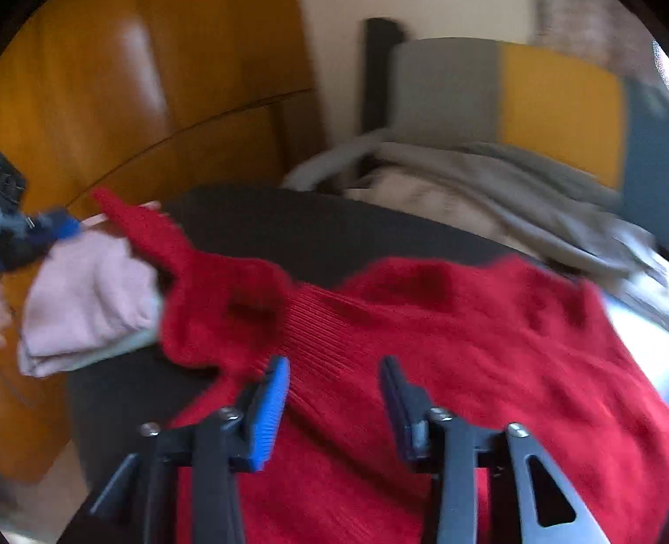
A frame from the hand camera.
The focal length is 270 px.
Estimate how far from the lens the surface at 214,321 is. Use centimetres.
Roughly 25.6cm from the viewpoint.
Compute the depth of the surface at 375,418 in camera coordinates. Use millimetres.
Estimated at 158mm.
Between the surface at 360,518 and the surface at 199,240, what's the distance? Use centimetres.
Around 45.5cm.
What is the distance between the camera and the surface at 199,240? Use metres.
The surface at 199,240 sits about 0.431m away.
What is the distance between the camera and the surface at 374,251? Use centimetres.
33.1cm or so.
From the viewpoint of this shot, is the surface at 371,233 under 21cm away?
Nope.
